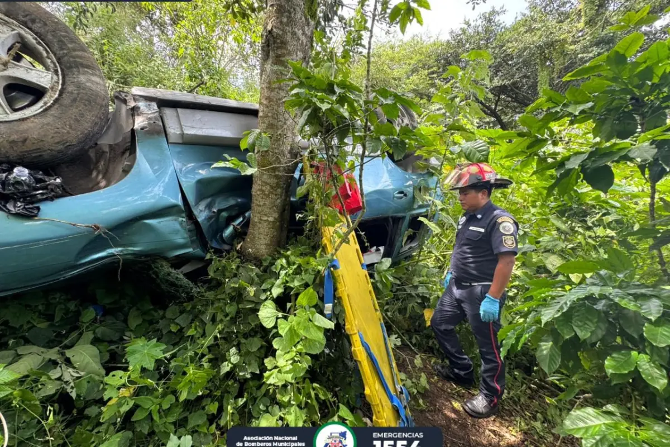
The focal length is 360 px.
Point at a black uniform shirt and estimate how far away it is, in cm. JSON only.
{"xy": [482, 243], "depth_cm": 250.0}
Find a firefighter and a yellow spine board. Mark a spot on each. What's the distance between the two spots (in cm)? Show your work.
Firefighter: pixel (477, 285), depth ≈ 252.1 cm
Yellow spine board: pixel (364, 324), depth ≈ 198.8 cm
Gap in the image plane ≈ 83.7 cm
Depth gap = 252.1 - 198.8 = 53.3 cm
Distance = sqrt(gap in the image plane^2 + depth gap^2) = sqrt(83.7^2 + 53.3^2) = 99.2 cm
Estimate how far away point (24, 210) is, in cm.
170.8
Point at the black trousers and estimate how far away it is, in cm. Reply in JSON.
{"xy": [482, 333], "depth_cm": 247.8}
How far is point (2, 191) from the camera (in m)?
1.704
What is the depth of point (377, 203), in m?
2.494
